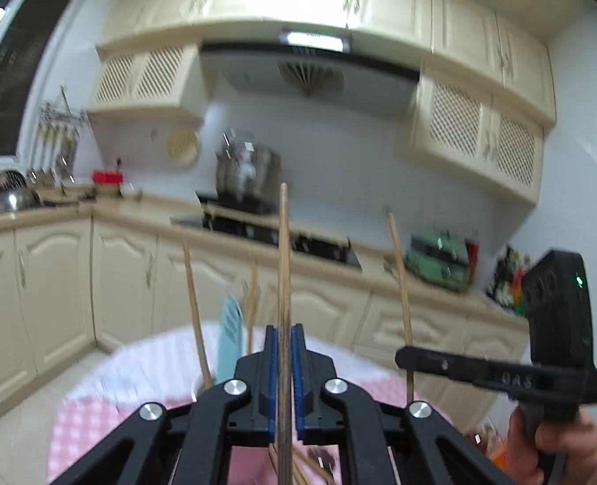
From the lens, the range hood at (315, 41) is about 95.3 centimetres away.
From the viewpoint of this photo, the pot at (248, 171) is 108.2 centimetres away.
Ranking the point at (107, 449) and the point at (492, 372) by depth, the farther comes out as the point at (492, 372).
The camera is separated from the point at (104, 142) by 144.4 centimetres.
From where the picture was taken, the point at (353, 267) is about 96.1 centimetres away.
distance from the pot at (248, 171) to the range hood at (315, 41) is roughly 67.1 centimetres
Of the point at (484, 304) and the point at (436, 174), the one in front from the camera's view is the point at (484, 304).
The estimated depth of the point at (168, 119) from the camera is 143.0 centimetres.
